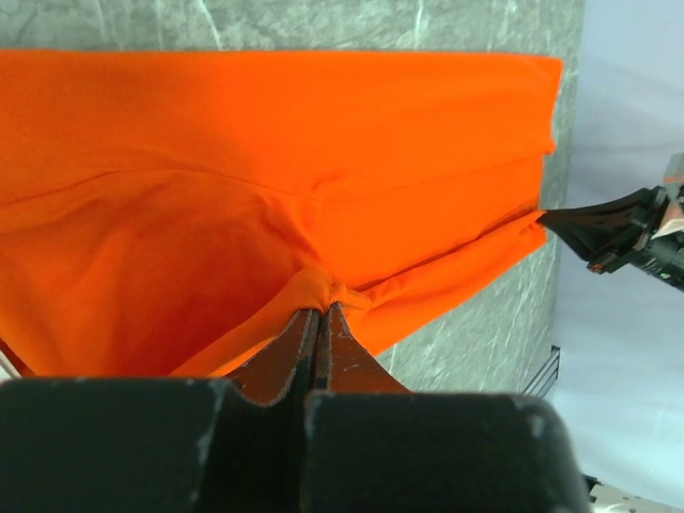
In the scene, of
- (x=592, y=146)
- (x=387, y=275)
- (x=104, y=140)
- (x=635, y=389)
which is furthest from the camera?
(x=635, y=389)

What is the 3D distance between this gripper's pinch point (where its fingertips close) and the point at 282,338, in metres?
0.04

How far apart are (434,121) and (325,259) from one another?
152 mm

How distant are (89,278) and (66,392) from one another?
0.597ft

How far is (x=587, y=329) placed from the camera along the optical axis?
73.2 cm

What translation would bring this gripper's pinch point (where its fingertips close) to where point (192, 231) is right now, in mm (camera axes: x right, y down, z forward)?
(-73, -33, 73)

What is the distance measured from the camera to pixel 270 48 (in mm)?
238

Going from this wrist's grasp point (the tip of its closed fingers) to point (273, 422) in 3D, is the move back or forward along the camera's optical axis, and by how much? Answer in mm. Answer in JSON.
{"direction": "back", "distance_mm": 103}

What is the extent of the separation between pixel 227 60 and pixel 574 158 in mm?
590

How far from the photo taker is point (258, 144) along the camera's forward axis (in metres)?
0.24

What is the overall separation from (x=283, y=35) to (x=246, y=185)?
0.09m

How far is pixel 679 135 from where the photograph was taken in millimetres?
539

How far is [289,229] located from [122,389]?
0.759 feet

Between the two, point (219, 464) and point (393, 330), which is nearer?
point (219, 464)

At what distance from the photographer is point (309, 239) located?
10.86 inches

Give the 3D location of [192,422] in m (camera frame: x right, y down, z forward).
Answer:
(-0.011, 0.013, 0.032)

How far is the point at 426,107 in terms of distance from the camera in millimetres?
333

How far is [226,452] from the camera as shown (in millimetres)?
40

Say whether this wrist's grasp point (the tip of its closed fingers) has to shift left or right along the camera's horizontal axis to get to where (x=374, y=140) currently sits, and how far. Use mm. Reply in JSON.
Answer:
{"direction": "right", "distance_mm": 30}

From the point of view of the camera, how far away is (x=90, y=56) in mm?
175

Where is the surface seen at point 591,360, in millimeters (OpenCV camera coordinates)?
(456, 184, 752)

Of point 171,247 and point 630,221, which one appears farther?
point 630,221

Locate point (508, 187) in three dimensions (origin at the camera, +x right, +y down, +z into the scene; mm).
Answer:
(191, -82, 475)

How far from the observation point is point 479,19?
0.38 m

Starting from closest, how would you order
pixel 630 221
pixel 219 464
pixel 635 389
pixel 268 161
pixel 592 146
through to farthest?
pixel 219 464, pixel 268 161, pixel 630 221, pixel 592 146, pixel 635 389

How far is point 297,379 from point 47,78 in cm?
16.7

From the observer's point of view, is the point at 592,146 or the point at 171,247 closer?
the point at 171,247
